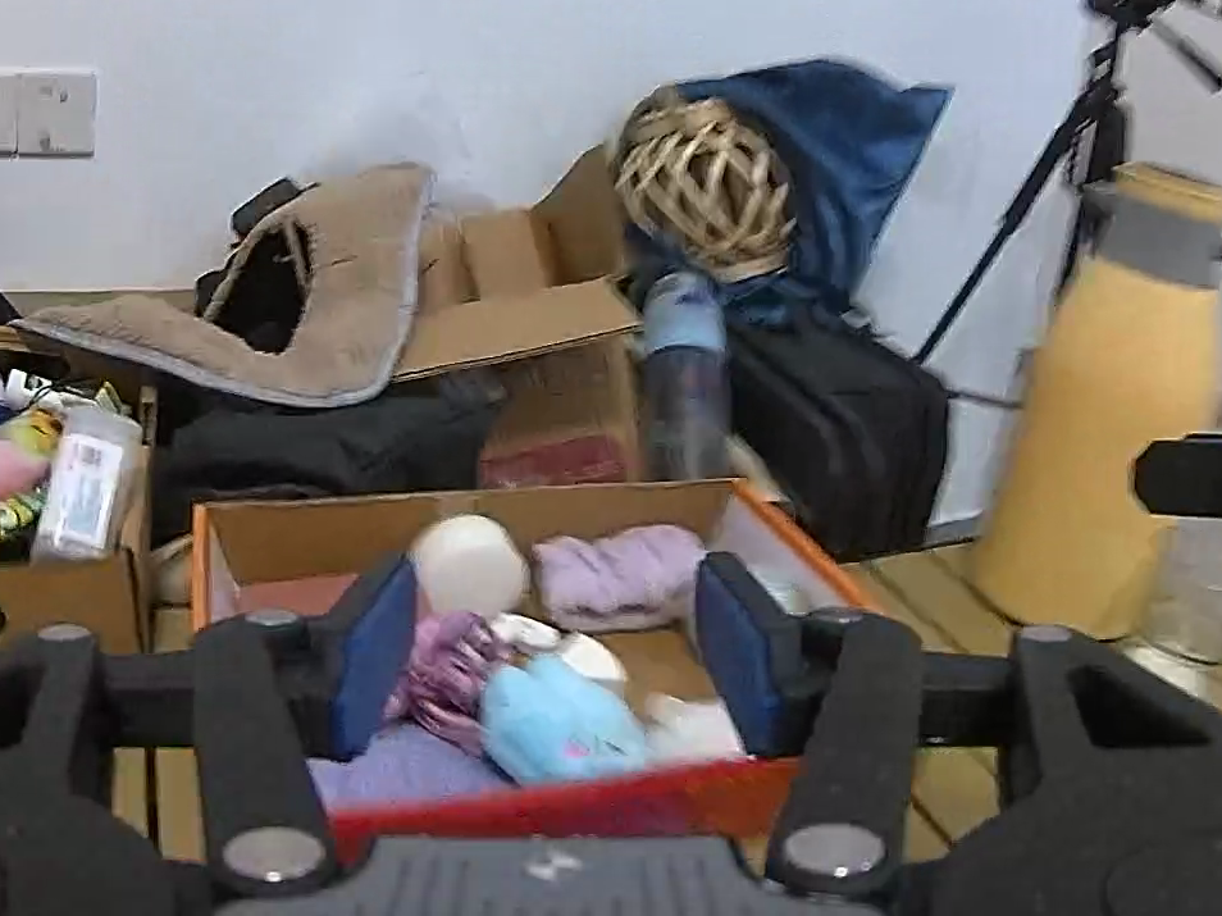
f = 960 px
When painting this scene from back to front, would the wicker ball seen at column 701, row 181 be painted after the white ball seen at column 466, row 557?
a) no
b) yes
a

If the wrist camera rolled 180 degrees about its lens axis, on which side of the white ball seen at column 466, row 557 would the wicker ball seen at column 701, row 181 appear, left or right?
a) right
b) left
b

To wedge a folded napkin into the gap between the wicker ball seen at column 701, row 181 and the white ball seen at column 466, row 557, which side of the white ball seen at column 466, row 557 should it go against, from the camera's view: left or right?
a) right
b) left
a

